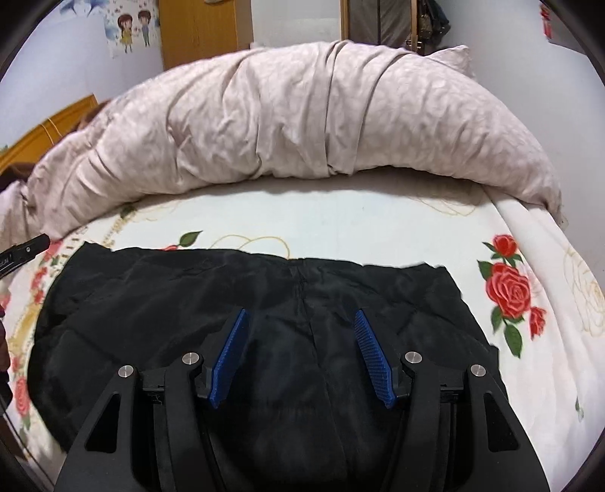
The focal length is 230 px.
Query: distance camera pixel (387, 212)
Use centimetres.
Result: 36 cm.
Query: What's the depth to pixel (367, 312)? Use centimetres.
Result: 11 cm.
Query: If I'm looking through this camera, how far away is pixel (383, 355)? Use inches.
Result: 3 in.
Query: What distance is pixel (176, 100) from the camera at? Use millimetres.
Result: 343 mm.
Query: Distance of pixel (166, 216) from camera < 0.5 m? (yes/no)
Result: Yes.
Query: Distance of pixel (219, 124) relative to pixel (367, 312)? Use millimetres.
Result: 397 mm.
